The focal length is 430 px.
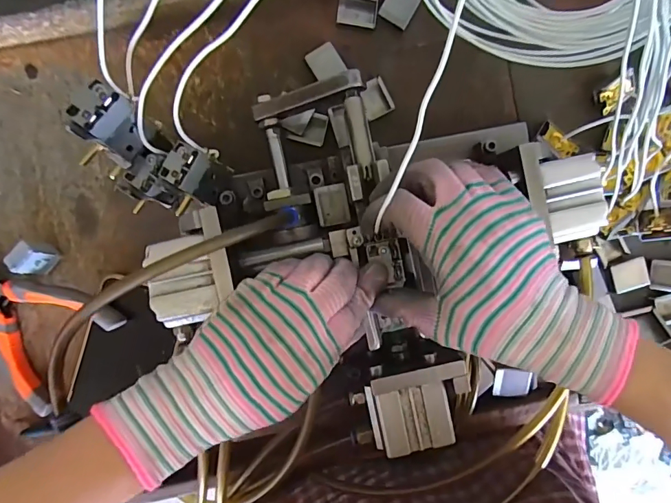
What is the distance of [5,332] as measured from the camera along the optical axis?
0.364 m

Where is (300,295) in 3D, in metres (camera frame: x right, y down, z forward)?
(-0.020, 0.025, 0.253)

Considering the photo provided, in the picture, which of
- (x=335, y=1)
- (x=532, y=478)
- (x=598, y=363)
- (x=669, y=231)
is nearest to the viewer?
(x=598, y=363)

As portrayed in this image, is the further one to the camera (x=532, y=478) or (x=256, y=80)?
(x=256, y=80)

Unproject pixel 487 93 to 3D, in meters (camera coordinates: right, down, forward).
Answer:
(0.136, -0.141, 0.376)

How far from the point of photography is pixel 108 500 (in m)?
0.238

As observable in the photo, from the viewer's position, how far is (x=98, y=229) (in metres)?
0.377

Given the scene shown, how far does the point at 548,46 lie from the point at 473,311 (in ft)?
0.675

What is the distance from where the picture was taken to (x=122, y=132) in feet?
0.929

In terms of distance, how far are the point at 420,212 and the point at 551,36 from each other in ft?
0.581

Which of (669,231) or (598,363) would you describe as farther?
(669,231)

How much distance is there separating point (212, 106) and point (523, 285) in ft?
0.941

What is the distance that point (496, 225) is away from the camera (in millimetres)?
239

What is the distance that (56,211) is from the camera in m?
0.377

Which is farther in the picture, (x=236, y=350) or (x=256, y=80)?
(x=256, y=80)

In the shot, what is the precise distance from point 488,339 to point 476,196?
82mm

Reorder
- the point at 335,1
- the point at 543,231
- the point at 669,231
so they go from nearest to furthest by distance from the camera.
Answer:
the point at 543,231
the point at 669,231
the point at 335,1

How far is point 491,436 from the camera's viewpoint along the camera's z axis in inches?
14.07

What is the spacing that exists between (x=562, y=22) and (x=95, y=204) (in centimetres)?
38.9

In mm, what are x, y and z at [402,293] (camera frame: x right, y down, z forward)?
(44, 27, 278)

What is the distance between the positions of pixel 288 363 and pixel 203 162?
16.0cm

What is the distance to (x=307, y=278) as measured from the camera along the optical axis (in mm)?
257

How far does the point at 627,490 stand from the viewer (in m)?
0.954
